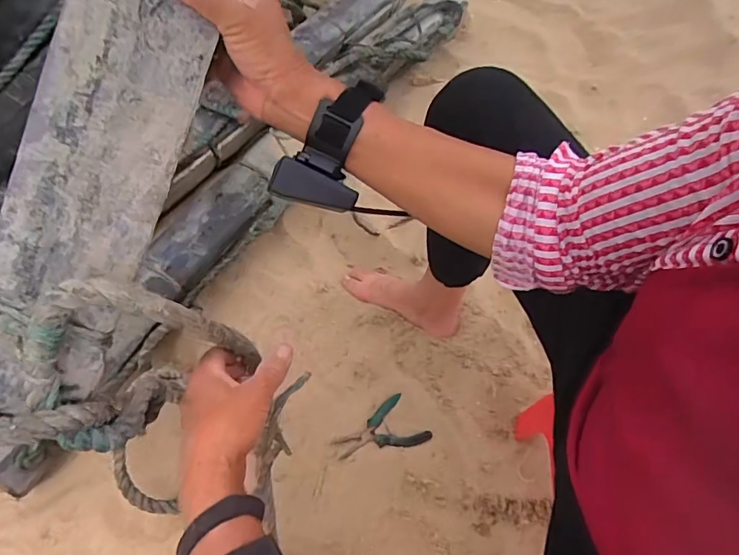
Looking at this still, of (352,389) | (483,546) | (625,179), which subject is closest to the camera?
(625,179)

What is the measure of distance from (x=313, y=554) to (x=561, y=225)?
624mm

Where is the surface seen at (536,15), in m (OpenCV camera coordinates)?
(0.428, -0.672, 1.257)

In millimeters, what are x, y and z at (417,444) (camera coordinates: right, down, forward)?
(77, 268, 794)

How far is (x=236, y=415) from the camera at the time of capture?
35.8 cm

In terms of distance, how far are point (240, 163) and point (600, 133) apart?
31.14 inches

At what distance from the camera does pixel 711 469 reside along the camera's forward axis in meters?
0.212

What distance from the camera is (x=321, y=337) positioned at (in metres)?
0.882

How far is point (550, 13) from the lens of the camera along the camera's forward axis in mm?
1256

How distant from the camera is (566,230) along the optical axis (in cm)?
34.9

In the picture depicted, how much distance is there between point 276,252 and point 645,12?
1034 millimetres

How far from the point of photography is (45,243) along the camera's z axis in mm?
341

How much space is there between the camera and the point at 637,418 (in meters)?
0.271

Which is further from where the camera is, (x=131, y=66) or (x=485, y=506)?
(x=485, y=506)

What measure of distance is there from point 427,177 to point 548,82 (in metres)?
0.941

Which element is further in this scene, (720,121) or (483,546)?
(483,546)

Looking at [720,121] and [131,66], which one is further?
[131,66]

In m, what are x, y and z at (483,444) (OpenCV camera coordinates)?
(0.183, 0.269, 0.796)

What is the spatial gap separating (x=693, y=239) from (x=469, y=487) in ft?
1.935

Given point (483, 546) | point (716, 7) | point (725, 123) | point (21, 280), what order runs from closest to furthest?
1. point (725, 123)
2. point (21, 280)
3. point (483, 546)
4. point (716, 7)

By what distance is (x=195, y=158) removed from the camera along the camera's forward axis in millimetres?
947

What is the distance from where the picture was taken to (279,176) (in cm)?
38.9

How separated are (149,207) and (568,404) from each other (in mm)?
439
